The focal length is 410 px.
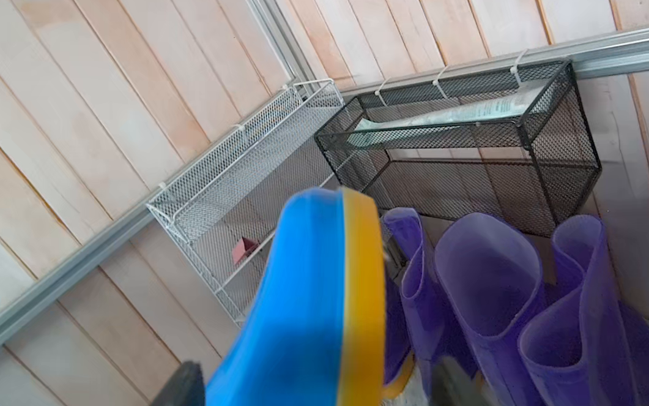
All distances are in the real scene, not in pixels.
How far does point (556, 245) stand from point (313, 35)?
1.765ft

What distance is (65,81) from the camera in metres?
0.58

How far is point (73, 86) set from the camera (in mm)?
583

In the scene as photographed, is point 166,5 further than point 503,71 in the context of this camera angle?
Yes

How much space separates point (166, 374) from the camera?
684mm

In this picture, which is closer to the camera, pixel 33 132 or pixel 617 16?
pixel 617 16

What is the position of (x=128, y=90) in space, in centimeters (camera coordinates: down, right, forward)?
(-16.5, -30.7, 62.4)

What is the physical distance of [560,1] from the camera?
1.442 ft

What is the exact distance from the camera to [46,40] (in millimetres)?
561

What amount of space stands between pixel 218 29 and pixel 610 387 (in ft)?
2.25

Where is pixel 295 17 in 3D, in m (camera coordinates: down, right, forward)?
(-0.330, -0.057, 0.745)

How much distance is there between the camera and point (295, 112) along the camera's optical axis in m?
0.68

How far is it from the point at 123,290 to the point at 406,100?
50.4cm

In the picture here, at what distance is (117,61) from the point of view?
613mm

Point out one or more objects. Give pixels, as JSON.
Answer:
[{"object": "small reddish block", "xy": [246, 248]}, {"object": "flat pale packet", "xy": [449, 114]}]

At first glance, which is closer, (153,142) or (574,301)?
(574,301)

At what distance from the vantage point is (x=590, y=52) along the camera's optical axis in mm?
412

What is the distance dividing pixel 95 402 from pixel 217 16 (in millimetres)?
593
